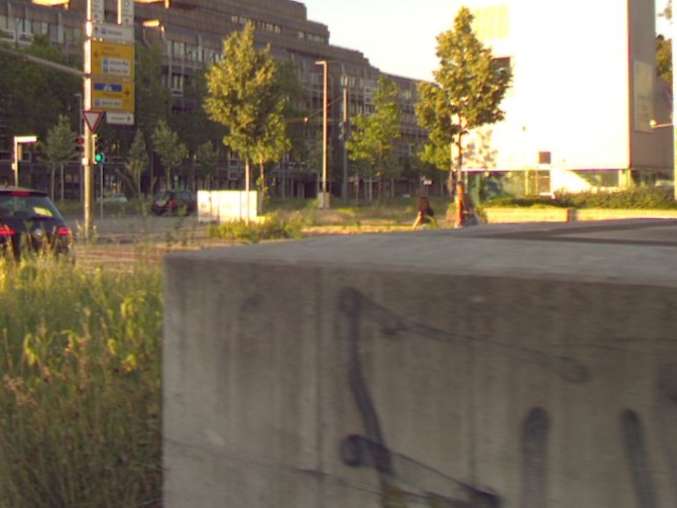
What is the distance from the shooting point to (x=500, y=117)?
1096 inches

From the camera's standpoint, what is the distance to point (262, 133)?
31963mm

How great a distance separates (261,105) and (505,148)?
28118mm

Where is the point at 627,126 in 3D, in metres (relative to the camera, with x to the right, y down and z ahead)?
(14.11, -6.31, 53.61)

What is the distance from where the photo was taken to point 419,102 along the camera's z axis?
2755 centimetres

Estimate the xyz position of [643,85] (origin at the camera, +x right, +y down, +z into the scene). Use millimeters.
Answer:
(15393, -8617, 55244)

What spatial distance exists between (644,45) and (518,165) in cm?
865

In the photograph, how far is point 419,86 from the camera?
27.7 m

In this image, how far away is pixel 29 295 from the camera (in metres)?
7.62

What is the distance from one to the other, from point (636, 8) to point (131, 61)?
104 ft

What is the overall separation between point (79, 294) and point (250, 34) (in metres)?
25.8

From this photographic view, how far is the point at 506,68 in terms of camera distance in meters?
28.1

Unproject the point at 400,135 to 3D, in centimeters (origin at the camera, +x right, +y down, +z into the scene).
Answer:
(347, -677, 6054)

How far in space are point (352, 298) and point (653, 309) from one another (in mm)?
9712

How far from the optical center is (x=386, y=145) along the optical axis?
61338 millimetres

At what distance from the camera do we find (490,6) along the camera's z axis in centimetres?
5687

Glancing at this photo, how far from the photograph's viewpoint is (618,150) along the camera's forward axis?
53.9 metres
